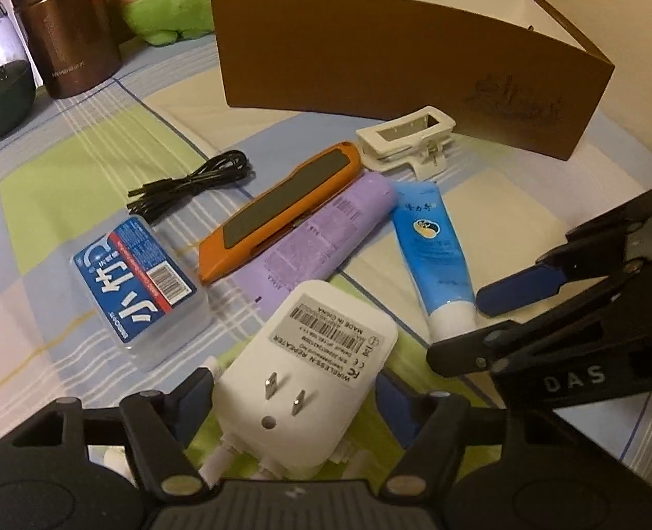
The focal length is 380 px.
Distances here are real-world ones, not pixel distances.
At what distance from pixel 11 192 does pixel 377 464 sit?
0.37 metres

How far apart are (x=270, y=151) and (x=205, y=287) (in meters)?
0.13

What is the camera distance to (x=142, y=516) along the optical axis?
0.05 meters

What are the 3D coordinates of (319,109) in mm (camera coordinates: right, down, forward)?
(-4, -139, 325)

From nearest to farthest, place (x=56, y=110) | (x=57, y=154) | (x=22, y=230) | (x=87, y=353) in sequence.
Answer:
(x=87, y=353) < (x=22, y=230) < (x=57, y=154) < (x=56, y=110)

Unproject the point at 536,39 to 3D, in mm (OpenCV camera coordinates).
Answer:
(166, -175, 227)

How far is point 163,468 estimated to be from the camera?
0.06m

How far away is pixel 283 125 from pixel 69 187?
19.2 cm

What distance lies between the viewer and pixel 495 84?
271mm

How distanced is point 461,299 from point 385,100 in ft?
0.64

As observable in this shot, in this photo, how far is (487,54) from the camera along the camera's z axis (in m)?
0.25

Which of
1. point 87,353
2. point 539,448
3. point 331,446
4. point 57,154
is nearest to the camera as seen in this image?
point 539,448

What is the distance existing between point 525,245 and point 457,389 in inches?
4.91

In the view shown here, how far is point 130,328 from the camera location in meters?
0.17

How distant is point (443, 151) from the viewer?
1.007ft

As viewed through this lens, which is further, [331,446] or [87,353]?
[87,353]

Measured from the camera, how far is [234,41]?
270mm

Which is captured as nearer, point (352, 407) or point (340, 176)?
point (352, 407)

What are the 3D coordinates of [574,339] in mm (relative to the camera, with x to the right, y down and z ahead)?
(77, 22, 99)

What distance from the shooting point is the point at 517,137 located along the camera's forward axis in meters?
0.31

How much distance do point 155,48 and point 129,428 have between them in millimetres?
507

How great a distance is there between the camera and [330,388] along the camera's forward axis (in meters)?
0.15

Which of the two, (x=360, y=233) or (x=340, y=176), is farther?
(x=340, y=176)
